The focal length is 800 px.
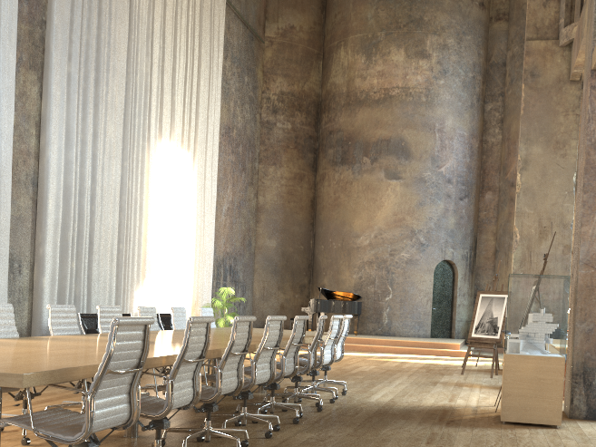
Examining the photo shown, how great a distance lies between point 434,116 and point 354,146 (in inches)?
94.6

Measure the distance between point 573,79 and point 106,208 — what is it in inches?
361

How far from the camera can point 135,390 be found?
4258 mm

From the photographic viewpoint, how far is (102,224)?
14.5 meters

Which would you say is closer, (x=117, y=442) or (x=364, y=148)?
(x=117, y=442)

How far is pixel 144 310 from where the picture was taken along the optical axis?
869cm

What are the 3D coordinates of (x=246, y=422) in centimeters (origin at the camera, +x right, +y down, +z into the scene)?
(-45, 171, 669)

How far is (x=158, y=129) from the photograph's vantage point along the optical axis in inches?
661

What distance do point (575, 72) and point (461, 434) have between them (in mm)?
10175

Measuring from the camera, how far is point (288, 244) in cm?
2446

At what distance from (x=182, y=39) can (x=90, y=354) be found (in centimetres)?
1421

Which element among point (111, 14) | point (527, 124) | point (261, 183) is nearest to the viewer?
point (111, 14)

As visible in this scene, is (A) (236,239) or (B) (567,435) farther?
(A) (236,239)

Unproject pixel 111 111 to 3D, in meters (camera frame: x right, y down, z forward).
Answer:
(-3.37, -2.00, 14.84)

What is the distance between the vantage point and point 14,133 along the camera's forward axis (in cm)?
1222

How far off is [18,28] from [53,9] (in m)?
0.88

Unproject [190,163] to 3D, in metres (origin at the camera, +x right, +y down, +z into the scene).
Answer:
(-2.45, -1.33, 18.46)

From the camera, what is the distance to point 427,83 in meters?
23.3

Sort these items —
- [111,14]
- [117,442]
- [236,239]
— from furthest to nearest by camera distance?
[236,239] → [111,14] → [117,442]

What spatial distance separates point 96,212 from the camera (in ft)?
46.4

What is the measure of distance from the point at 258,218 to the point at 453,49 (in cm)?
737

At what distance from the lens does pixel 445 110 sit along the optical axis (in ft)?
76.6

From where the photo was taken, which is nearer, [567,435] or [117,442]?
[117,442]
